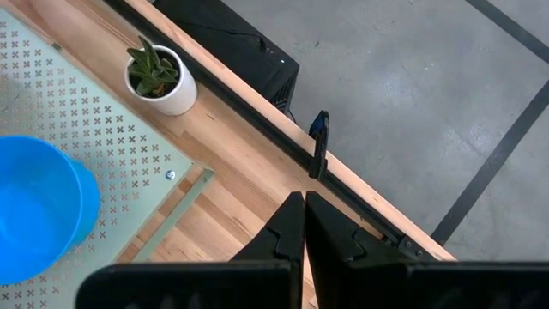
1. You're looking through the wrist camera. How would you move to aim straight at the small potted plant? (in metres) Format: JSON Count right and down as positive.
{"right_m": -0.163, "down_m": -0.019}
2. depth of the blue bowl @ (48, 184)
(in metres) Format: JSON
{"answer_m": 0.268}
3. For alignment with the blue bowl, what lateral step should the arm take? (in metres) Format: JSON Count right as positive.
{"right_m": -0.236}
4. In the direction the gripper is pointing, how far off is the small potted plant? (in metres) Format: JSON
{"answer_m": 0.269}
